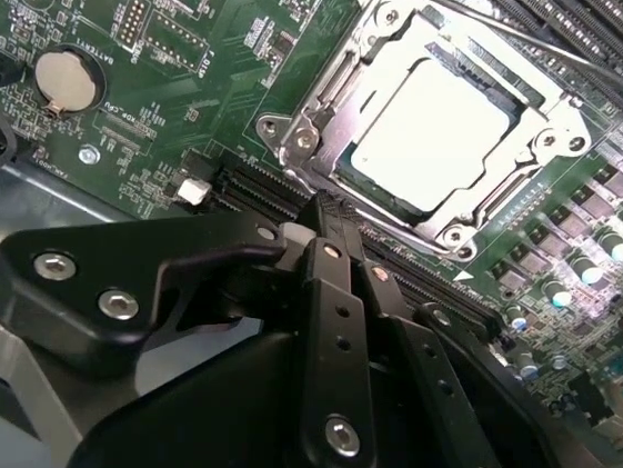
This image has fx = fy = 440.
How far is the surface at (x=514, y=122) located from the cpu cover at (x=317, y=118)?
It's about 6.6 cm.
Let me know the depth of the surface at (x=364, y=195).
About 17.2 cm from the camera.
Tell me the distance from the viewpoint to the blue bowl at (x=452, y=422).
This image doesn't seem to have a blue bowl in it.
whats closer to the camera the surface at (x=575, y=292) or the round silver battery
Going with the round silver battery.
